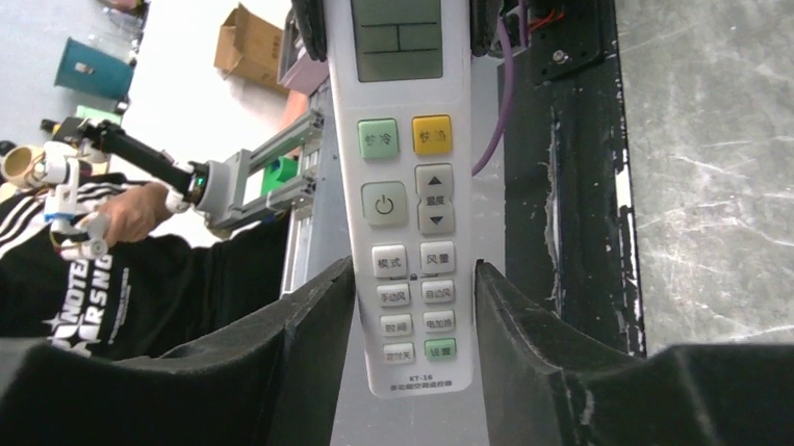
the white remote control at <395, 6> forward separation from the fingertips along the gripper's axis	22 millimeters.
